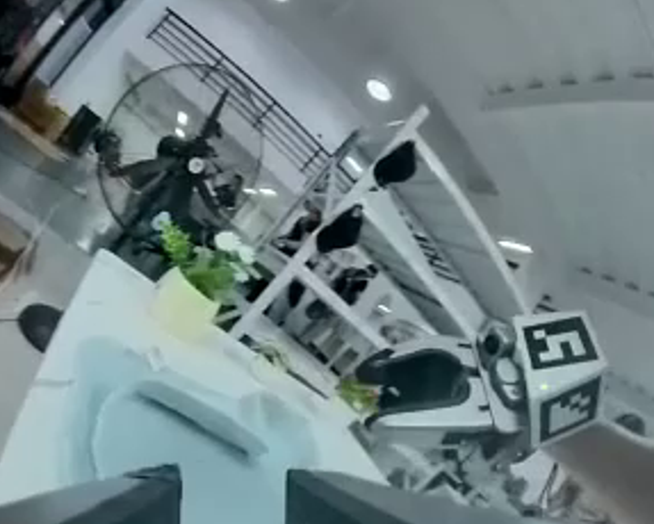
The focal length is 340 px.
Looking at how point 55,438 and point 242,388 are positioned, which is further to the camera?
point 242,388

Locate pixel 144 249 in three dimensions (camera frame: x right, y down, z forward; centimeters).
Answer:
(-152.3, -13.9, 264.7)

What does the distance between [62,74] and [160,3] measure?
8.208 ft

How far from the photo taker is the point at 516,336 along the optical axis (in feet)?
0.941

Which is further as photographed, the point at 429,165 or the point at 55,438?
the point at 429,165

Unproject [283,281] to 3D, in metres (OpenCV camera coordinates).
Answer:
(-0.189, 0.084, 1.526)

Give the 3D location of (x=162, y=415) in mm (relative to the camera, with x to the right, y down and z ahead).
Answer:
(-147, 142, 271)

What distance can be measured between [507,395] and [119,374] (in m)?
0.341

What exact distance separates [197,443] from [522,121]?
112.76 inches

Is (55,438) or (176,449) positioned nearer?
(55,438)

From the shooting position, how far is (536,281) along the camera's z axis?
3120mm

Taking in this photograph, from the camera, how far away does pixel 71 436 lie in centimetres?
16.7

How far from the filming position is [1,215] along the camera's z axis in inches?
53.39

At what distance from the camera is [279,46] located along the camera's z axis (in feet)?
22.836

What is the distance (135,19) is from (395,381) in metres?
7.666

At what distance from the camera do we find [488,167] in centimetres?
269.5

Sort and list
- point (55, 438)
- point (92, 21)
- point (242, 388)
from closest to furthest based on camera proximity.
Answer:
point (55, 438), point (242, 388), point (92, 21)

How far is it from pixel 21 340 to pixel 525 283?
12.127 ft

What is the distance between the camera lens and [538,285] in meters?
3.123

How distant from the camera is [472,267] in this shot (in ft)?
8.104

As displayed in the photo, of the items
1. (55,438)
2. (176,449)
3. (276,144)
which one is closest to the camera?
(55,438)

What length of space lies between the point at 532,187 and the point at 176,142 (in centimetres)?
276.6

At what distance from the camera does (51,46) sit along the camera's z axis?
12.454 ft
